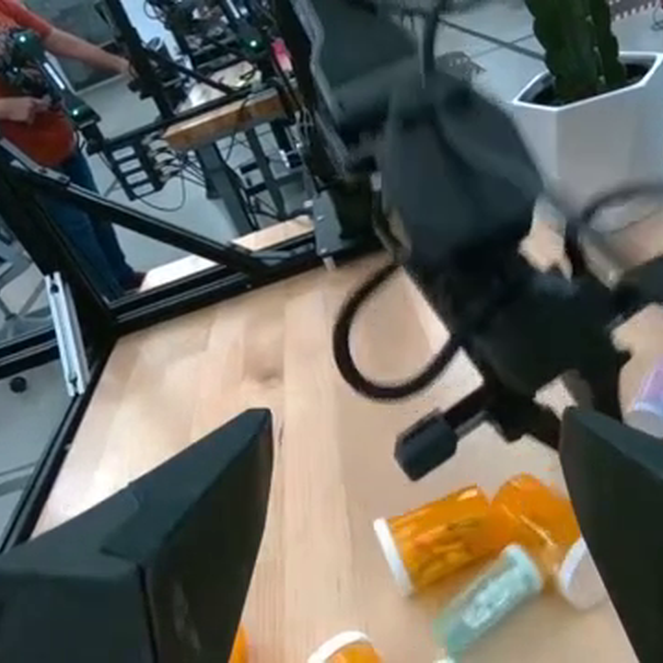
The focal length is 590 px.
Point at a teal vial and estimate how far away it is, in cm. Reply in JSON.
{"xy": [494, 590], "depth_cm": 32.1}
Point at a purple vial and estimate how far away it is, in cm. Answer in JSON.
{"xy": [652, 391], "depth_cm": 39.8}
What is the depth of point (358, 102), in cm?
30.1
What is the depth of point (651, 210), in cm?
60.8
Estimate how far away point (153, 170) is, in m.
2.257
